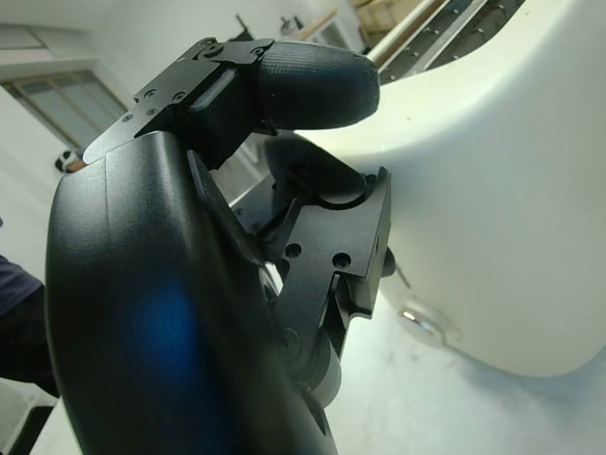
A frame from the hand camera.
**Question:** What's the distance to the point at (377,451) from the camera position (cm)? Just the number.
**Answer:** 18.4

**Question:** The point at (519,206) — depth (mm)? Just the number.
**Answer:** 94

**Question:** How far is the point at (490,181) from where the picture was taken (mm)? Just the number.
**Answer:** 89

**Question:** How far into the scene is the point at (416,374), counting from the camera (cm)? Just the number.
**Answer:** 20.0

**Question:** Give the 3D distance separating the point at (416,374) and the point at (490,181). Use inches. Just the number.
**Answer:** 6.0

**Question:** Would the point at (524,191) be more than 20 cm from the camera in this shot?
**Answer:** no

